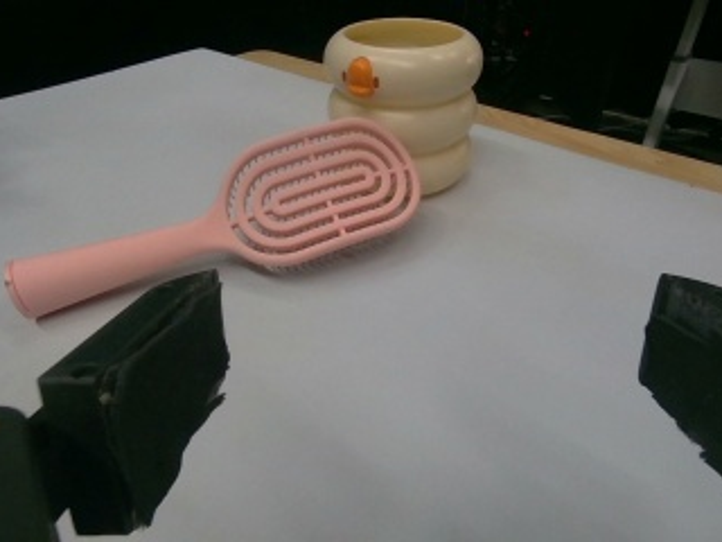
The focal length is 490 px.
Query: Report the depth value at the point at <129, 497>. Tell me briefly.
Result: Relative to the camera, the point at <129, 497> sits at a depth of 2.6 inches.
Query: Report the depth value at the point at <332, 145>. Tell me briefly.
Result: Relative to the camera, the point at <332, 145> sits at a depth of 11.5 inches.
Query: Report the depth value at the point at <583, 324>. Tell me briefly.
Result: Relative to the camera, the point at <583, 324> sits at a depth of 9.5 inches.
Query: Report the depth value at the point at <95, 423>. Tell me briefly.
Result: Relative to the camera, the point at <95, 423> sits at a depth of 2.4 inches.
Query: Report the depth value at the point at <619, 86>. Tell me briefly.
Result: Relative to the camera, the point at <619, 86> sits at a depth of 62.8 inches.
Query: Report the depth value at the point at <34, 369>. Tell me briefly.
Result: Relative to the camera, the point at <34, 369> sits at a depth of 9.2 inches.
